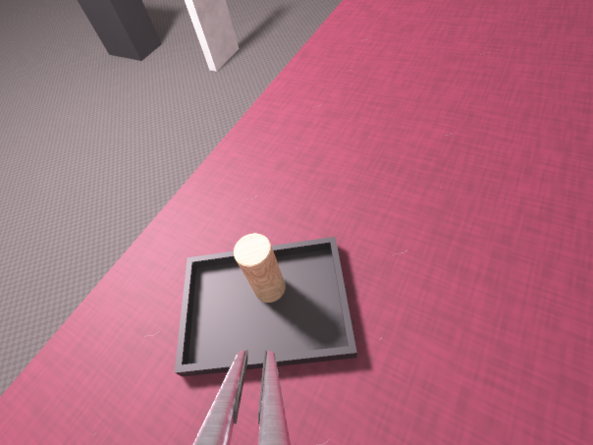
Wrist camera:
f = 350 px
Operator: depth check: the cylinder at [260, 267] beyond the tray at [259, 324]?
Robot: no
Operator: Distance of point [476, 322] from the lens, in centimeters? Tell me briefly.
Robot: Looking through the camera, point [476, 322] is about 36.5 centimeters away.
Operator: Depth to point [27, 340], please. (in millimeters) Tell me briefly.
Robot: Measured from the camera, point [27, 340] is 1080 millimeters away.
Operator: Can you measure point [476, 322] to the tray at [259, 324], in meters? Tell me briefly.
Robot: The actual distance between point [476, 322] and the tray at [259, 324] is close to 0.223 meters.
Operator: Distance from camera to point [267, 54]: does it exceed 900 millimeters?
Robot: yes
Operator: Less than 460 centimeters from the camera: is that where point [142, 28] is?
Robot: yes
